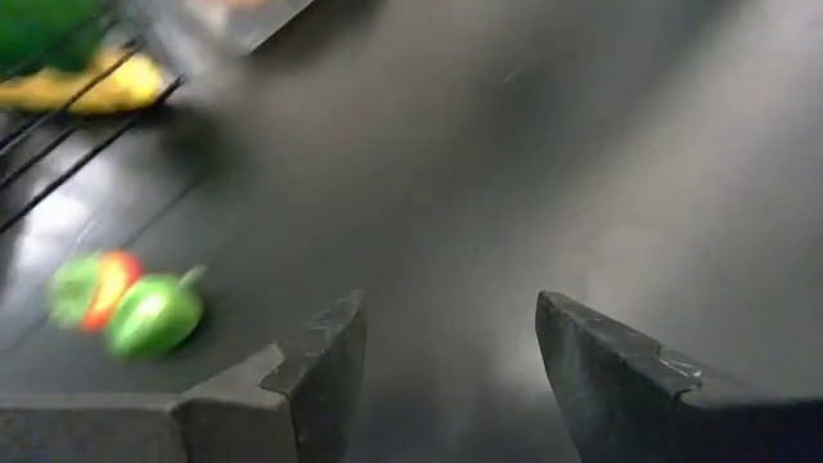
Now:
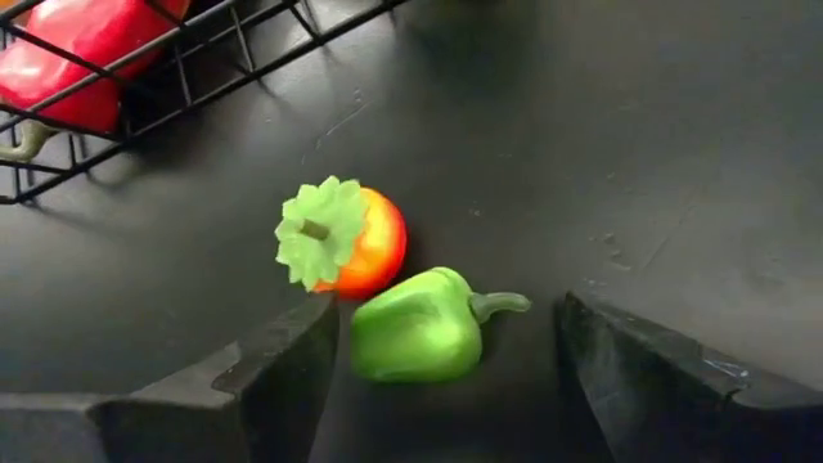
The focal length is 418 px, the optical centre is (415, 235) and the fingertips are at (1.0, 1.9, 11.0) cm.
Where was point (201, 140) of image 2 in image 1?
out of view
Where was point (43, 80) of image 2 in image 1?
out of view
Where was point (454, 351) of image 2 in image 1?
[158, 312]
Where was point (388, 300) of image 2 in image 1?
[119, 311]
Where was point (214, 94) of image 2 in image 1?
out of view
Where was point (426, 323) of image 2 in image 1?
[138, 305]
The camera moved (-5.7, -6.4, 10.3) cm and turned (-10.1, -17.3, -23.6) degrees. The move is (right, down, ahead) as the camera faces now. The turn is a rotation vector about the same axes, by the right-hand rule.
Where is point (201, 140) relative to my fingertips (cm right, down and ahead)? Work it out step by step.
Match in image 1: out of view, so can't triangulate
Depth: about 15.9 cm
Right of the camera = (x - centre x) * depth / focal length = (201 - 415) * 15.9 / 418 = -8.1 cm
Down from the camera = (y - centre y) * depth / focal length = (140 - 235) * 15.9 / 418 = -3.6 cm
Offset = (right, down, depth) - fingertips = (-8.1, -3.6, 15.9) - (1.0, 1.9, 11.0) = (-9.1, -5.5, 4.9) cm
Would the fingertips close on that exact spot? no
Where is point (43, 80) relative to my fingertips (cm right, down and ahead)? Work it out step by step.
Match in image 1: out of view, so can't triangulate
Depth: about 13.3 cm
Right of the camera: about -12.0 cm
Down from the camera: about -5.0 cm
Offset = (right, down, depth) - fingertips = (-12.0, -5.0, 13.3) - (1.0, 1.9, 11.0) = (-13.0, -6.9, 2.3) cm
Would the fingertips close on that exact spot? no
